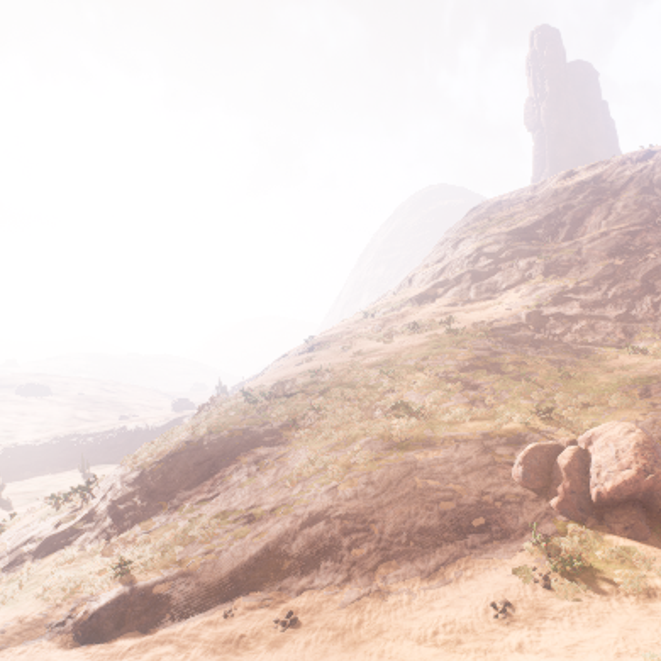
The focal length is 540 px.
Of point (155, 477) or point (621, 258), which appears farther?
point (621, 258)

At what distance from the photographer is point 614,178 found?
4977 cm

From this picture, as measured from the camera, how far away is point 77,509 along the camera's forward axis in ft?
72.8

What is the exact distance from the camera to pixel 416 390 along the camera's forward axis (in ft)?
77.9

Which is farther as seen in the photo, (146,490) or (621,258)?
(621,258)

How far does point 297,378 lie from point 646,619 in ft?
65.5

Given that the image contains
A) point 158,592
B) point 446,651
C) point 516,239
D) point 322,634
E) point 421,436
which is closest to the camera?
point 446,651

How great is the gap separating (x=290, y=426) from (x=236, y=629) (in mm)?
9161

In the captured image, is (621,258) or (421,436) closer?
(421,436)

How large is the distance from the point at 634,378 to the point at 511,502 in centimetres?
993

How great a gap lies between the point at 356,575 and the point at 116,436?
208 ft

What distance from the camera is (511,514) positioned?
15417mm

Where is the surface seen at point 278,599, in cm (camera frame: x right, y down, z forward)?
(-141, 757, 1481)

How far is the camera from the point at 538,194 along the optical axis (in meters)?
60.6

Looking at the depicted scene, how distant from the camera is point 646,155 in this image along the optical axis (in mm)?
51181

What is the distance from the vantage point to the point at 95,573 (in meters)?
17.5

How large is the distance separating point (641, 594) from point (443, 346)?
684 inches

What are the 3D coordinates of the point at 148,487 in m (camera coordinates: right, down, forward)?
(-6.89, 6.12, 21.18)

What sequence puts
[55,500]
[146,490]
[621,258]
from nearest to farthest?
[146,490], [55,500], [621,258]

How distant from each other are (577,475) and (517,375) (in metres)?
9.31

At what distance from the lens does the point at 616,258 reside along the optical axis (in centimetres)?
3691

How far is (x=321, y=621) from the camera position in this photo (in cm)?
1334

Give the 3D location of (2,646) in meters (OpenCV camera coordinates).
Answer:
(-8.97, 8.79, 15.26)
